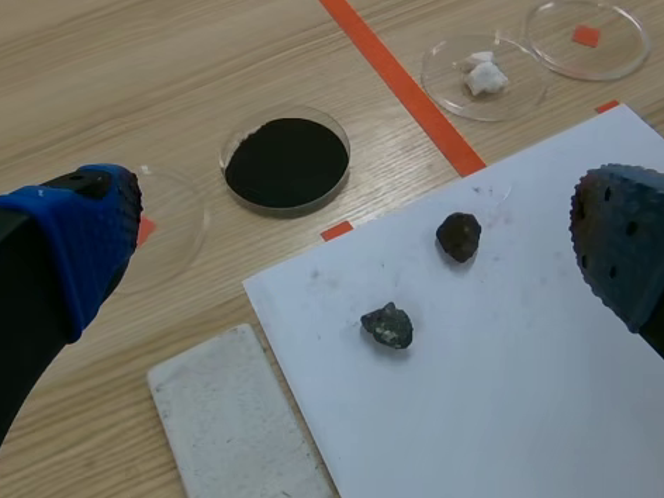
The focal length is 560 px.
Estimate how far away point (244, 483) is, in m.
0.261
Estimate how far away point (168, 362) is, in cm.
29.7
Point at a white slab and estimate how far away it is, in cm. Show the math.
Location: (246, 463)
Opposite edges: (179, 468), (292, 413)
Apparent size = sqrt((292 - 179)**2 + (468 - 413)**2) = 126 px
Real size ~ 6.0 cm
Distance = focal length * real size / apparent size = 560 * 6.0 / 126 = 26.7 cm
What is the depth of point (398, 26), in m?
0.456
